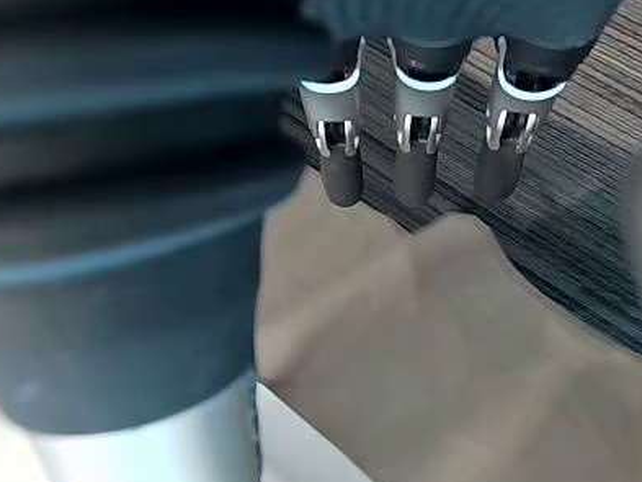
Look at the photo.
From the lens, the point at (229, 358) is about 7.2 cm away.
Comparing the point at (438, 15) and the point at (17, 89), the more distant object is the point at (438, 15).
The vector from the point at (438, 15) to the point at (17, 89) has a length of 5.1 cm.
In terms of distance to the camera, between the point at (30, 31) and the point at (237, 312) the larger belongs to the point at (237, 312).
